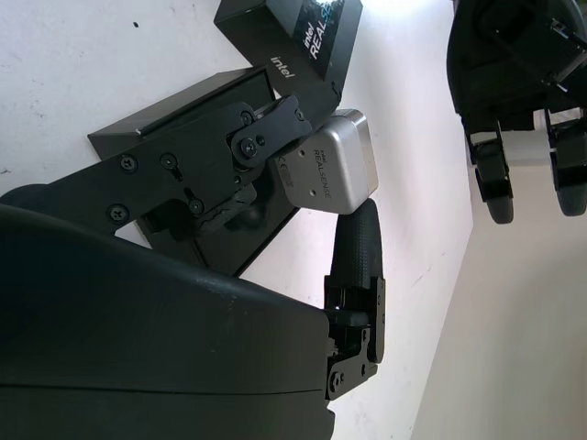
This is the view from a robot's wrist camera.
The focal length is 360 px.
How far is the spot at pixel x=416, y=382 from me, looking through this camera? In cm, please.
58.0
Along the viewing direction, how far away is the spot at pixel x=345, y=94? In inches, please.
13.5
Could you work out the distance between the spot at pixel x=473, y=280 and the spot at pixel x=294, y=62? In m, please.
0.961
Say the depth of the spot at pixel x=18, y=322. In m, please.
0.044
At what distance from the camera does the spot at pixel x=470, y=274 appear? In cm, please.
102.3
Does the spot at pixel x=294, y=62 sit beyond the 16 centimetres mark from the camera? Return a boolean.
true
